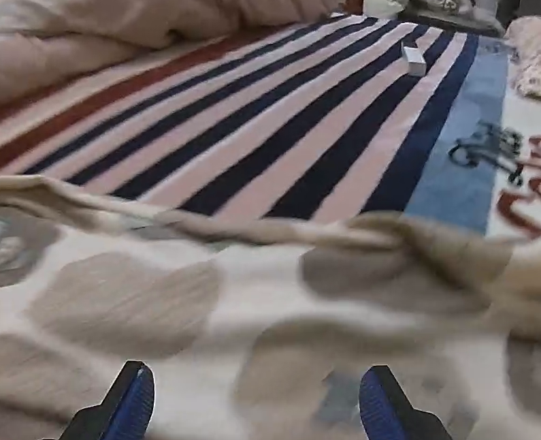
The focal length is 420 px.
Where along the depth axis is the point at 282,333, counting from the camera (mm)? Close to 203 mm.
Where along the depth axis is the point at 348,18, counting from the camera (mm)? Close to 1006 mm.
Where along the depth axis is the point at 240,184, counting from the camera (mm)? Close to 347 mm.
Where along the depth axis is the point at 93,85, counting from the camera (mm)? Close to 604 mm.
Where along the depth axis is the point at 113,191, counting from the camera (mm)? Close to 347 mm.
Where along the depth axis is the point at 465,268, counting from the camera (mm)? Close to 215 mm.
